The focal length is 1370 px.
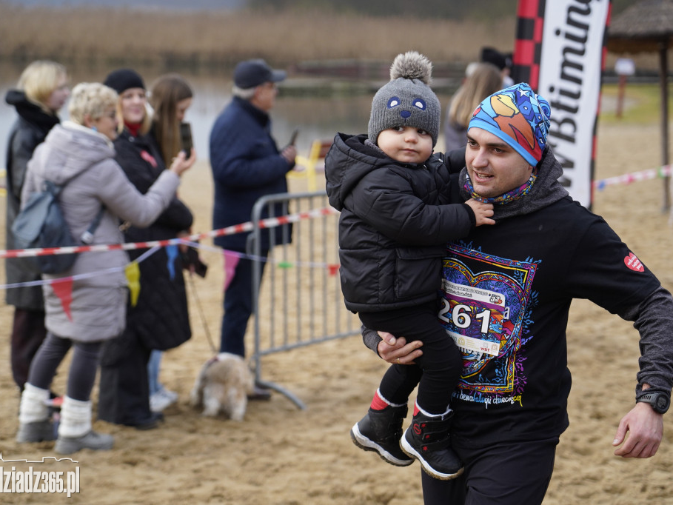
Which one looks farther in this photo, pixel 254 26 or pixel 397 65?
pixel 254 26

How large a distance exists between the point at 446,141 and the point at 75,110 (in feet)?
16.2

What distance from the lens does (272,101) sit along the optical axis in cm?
978

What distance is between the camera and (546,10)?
28.4ft

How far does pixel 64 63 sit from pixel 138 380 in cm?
4501

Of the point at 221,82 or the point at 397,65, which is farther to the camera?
the point at 221,82

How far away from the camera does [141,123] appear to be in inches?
349

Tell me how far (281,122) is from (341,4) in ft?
73.0

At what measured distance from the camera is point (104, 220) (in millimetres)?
7683

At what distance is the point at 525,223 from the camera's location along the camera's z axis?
13.2ft

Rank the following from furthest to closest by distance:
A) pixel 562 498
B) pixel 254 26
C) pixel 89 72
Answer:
pixel 254 26 → pixel 89 72 → pixel 562 498

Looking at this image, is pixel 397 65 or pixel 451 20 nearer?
pixel 397 65

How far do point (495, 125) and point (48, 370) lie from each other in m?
4.58

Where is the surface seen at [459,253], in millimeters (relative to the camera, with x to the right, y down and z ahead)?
(375, 3, 4187)

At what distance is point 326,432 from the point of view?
891 cm

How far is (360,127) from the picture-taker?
160 feet

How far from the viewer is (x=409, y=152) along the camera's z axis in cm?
422

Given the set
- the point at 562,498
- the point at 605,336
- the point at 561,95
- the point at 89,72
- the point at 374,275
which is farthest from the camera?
the point at 89,72

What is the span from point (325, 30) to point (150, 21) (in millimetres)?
12008

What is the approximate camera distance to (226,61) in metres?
65.5

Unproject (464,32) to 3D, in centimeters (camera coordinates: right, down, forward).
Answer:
(697, -1195, 7480)

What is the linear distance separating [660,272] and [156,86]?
7.91 m

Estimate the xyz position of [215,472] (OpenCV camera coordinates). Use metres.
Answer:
(-0.69, 1.24, 7.79)
